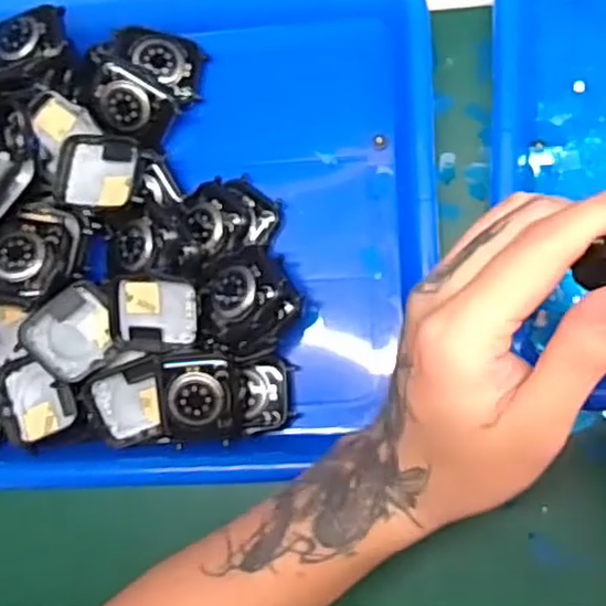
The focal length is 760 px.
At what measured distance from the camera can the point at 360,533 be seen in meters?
0.278

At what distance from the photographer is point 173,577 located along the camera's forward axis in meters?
0.322

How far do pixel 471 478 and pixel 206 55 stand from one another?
0.267 m

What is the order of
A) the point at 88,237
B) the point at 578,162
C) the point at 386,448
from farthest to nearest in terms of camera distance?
1. the point at 88,237
2. the point at 578,162
3. the point at 386,448

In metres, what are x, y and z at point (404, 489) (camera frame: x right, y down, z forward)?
(0.036, 0.066, 0.266)

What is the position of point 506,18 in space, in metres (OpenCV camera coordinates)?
(0.097, -0.136, 0.351)

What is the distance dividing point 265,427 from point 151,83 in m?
0.179

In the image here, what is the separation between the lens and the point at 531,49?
0.363 m

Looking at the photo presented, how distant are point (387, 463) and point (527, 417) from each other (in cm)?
5.9

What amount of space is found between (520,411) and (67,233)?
0.793ft

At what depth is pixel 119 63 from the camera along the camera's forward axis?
388 millimetres

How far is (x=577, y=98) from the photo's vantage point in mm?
359

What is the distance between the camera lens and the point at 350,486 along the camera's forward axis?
28.3cm

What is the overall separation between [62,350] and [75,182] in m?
0.083

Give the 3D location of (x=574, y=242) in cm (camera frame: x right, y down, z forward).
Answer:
(8.1, -1.8, 21.9)

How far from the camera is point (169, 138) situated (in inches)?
15.97

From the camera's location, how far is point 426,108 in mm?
354

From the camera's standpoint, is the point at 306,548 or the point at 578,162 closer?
the point at 306,548

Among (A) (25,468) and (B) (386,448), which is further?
(A) (25,468)

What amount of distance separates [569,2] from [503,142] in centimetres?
8.8

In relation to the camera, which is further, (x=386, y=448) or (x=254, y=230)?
(x=254, y=230)

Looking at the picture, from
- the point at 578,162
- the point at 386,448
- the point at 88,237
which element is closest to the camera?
the point at 386,448

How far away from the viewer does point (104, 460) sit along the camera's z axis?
1.242 ft
